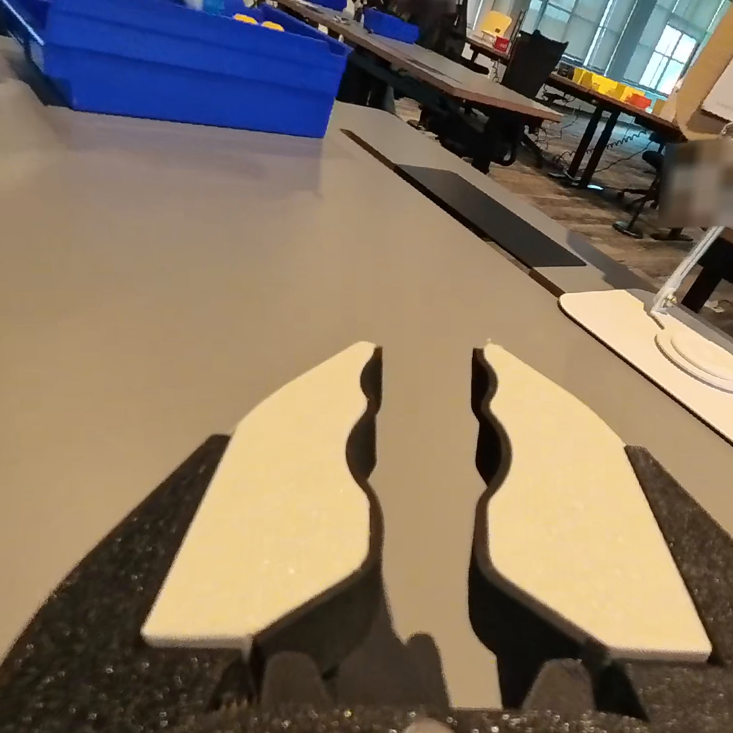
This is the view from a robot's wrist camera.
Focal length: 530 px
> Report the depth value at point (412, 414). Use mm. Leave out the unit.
279
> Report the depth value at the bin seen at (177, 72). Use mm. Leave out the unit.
535
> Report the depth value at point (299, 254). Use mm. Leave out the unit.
396
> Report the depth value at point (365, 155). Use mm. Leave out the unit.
656
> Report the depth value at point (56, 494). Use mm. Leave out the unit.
199
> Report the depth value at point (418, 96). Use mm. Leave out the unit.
2597
